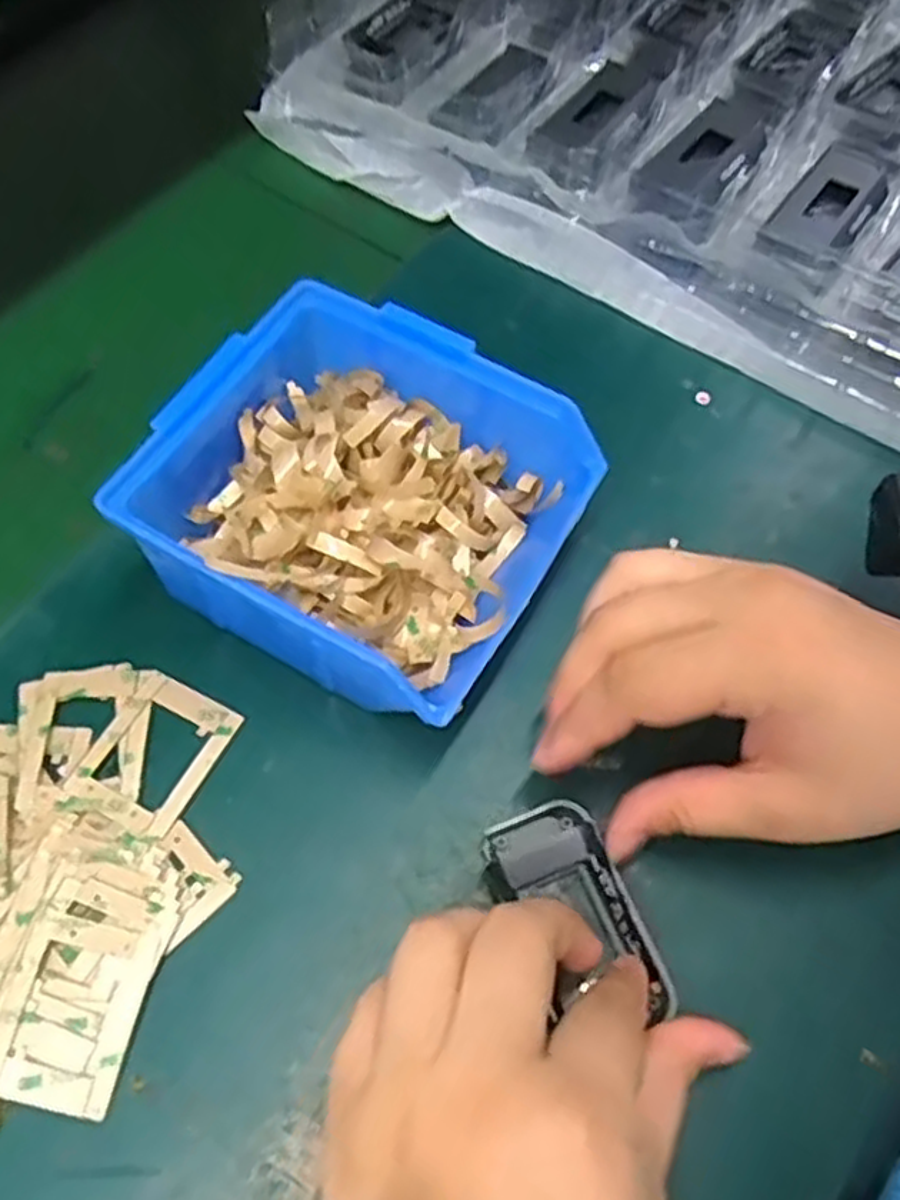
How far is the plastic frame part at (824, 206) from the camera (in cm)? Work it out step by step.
Edge pixels: (870, 155), (795, 251)
Real size ≈ 5.5 cm
Size in pixels = √((870 - 795)² + (251 - 155)²) = 122 px
Focal length ≈ 900 px
Depth = focal length · real size / size in pixels = 900 · 5.5 / 122 = 40.6 cm
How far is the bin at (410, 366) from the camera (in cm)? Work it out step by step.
Edge pixels: (169, 401), (524, 612)
Real size ≈ 14.9 cm
Size in pixels = √((524 - 169)² + (612 - 401)²) = 413 px
Depth = focal length · real size / size in pixels = 900 · 14.9 / 413 = 32.5 cm
